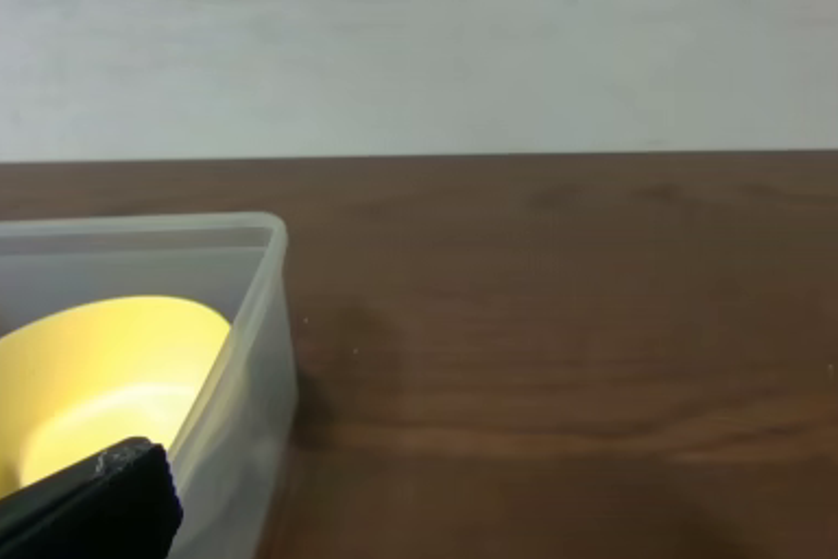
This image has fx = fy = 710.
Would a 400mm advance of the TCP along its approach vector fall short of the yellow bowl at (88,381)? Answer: no
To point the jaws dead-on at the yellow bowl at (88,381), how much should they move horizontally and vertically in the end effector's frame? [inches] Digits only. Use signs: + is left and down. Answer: +7.4, +4.5
